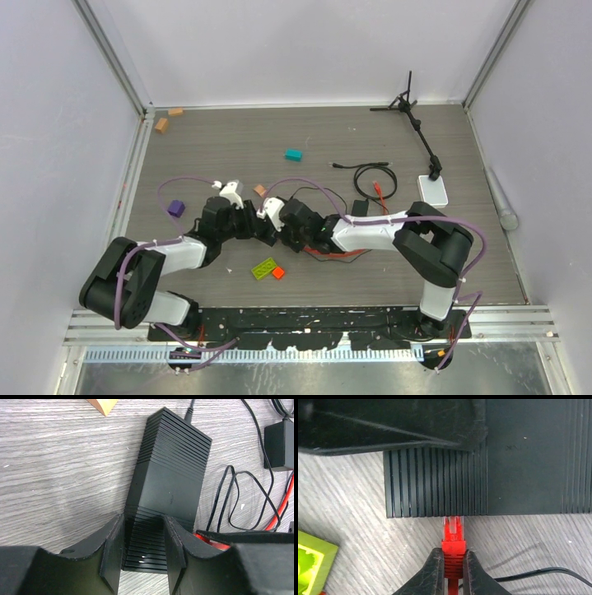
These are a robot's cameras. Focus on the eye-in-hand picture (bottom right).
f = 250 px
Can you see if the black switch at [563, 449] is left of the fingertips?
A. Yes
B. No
B
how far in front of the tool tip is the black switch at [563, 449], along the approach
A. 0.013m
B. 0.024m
B
